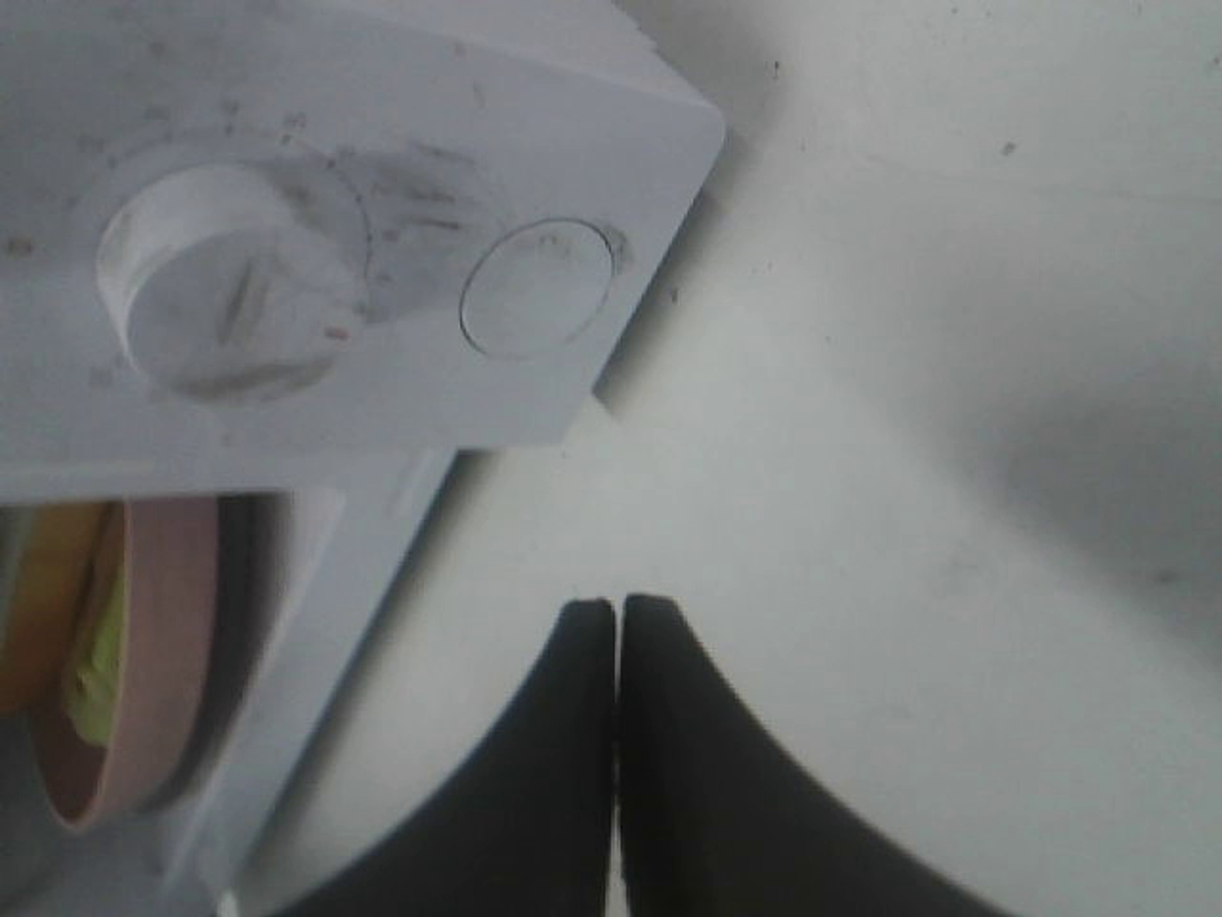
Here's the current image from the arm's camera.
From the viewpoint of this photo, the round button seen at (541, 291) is 8 inches away.
